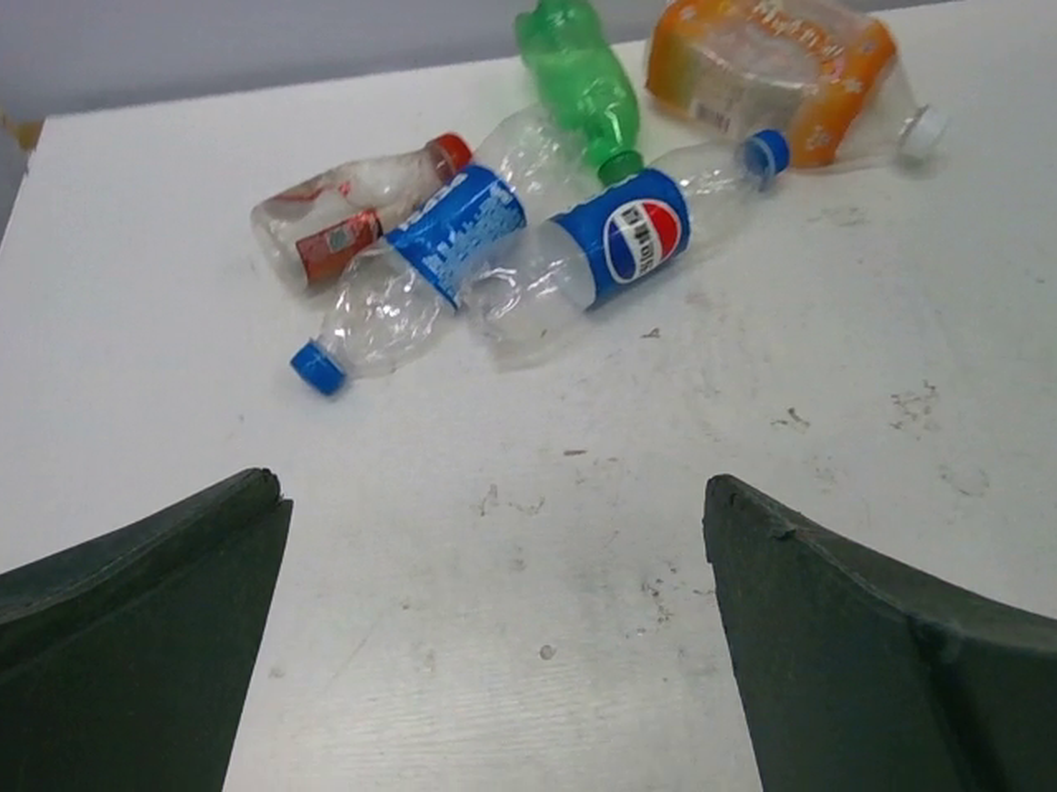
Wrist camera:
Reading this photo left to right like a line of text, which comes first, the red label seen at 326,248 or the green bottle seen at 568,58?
the red label
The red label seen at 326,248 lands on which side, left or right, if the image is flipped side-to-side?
right
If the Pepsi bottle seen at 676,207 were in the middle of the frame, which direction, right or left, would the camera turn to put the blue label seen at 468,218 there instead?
left
